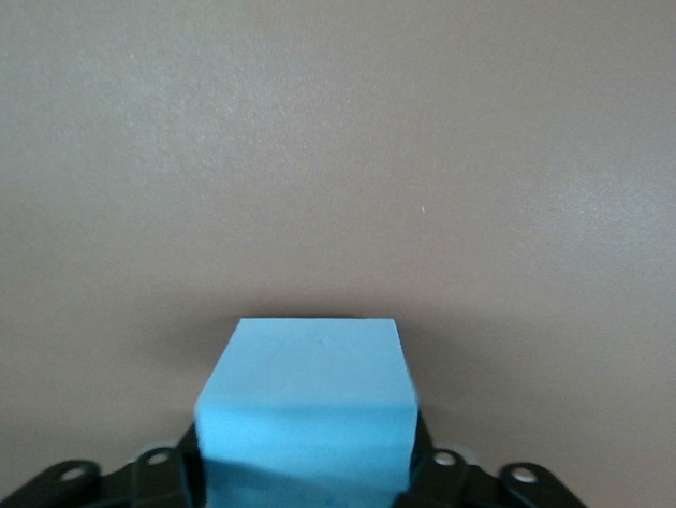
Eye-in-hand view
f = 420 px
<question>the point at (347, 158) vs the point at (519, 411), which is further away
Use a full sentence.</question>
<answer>Between the point at (347, 158) and the point at (519, 411), the greater distance from the camera belongs to the point at (519, 411).</answer>
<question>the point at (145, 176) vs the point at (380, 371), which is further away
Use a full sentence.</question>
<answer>Between the point at (145, 176) and the point at (380, 371), the greater distance from the camera belongs to the point at (145, 176).</answer>
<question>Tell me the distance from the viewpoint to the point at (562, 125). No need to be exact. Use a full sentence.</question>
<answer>The range from the camera to the point at (562, 125) is 17 cm.</answer>
